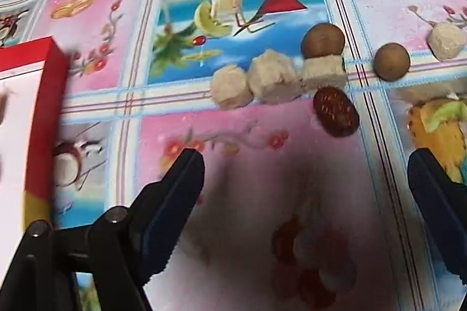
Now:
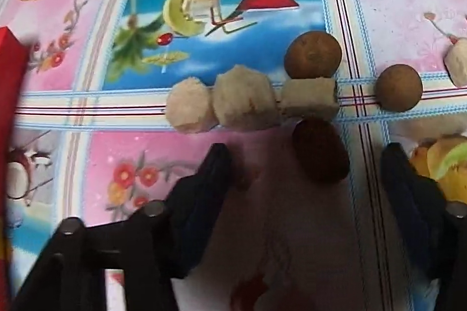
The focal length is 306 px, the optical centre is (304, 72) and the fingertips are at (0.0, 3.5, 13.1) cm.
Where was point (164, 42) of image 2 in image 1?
[199, 43]
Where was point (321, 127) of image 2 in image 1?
[334, 94]
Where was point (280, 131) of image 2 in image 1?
[302, 101]
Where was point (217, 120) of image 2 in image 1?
[253, 95]
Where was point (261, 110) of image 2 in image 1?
[289, 81]
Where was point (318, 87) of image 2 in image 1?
[330, 62]
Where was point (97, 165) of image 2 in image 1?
[148, 144]
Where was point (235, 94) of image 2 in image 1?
[268, 70]
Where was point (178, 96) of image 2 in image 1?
[220, 78]
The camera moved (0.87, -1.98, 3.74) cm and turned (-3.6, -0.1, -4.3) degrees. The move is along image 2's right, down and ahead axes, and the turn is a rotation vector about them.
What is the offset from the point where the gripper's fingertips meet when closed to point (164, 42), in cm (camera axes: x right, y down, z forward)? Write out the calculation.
In image 1: (199, 43)
Lens distortion: too large to triangulate
Depth by eye ≈ 14.8 cm
Right of the camera ≈ -7.3 cm
Down from the camera ≈ -1.6 cm
From the fingertips = (right, down, depth) - fingertips = (-7.3, -1.6, 14.8) - (0.0, 3.5, 13.1) = (-7.3, -5.1, 1.7) cm
Between the fingers? no
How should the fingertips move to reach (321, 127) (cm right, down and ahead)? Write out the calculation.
In image 1: (334, 94)
Lens distortion: small
Without the rotation = (334, 94) rotated by (3.6, 0.1, 4.3) degrees = (333, 77)
Disparity in y = 77 - 127 = -50 px
Pixels from centre = 77 - 72 = 5 px
Depth = (focal length × move down - pixels from centre × move ahead) / disparity = (306 × (-1.98) - 5 × 3.74) / (-50) = (-605.88 - 18.7) / (-50) = -624.58 / (-50) = 12.5 cm
Right of the camera = (x - centre x) × depth / focal length = (321 - 304) × 12.5 / 306 = 0.7 cm
Down from the camera = (y - centre y) × depth / focal length = (127 - 72) × 12.5 / 306 = 2.2 cm
From the fingertips = (right, down, depth) - fingertips = (0.7, 2.2, 12.5) - (0.0, 3.5, 13.1) = (0.7, -1.3, -0.6) cm
Between the fingers? maybe
